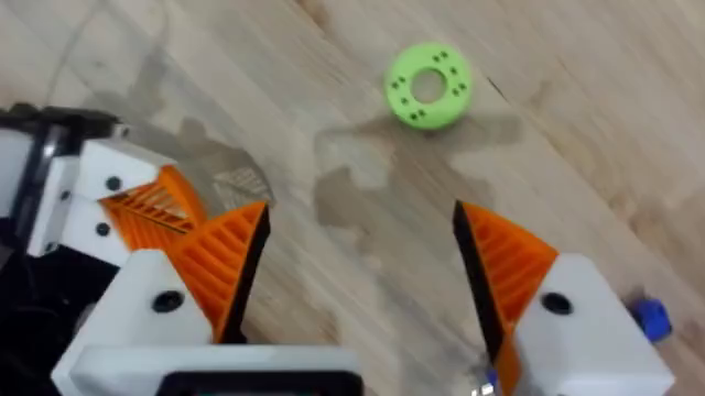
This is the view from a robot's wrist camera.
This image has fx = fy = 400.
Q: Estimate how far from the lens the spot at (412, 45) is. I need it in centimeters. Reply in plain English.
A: The camera is separated from the spot at (412, 45) by 42.8 centimeters.
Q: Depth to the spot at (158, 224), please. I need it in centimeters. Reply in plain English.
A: From the viewpoint of this photo, the spot at (158, 224) is 29.3 centimeters away.
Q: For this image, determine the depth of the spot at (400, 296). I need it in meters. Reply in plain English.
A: From where the picture was taken, the spot at (400, 296) is about 0.474 meters away.
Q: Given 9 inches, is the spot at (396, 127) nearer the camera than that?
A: No.
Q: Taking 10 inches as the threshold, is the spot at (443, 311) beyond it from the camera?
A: Yes.
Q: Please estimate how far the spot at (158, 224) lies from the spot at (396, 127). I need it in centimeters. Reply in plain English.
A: The vector from the spot at (158, 224) to the spot at (396, 127) has a length of 25.8 centimeters.
